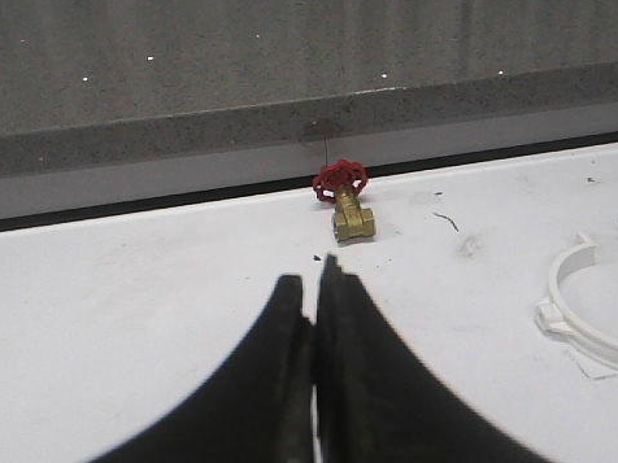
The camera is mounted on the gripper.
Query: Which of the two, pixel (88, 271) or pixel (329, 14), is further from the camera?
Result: pixel (329, 14)
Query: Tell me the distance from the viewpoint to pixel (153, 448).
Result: 69 millimetres
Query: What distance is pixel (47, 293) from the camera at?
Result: 524 millimetres
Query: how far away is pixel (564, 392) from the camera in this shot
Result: 415 millimetres
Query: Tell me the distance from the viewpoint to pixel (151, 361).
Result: 461 millimetres
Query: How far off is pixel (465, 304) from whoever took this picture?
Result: 485 millimetres
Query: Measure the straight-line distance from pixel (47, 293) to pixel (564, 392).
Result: 391 millimetres
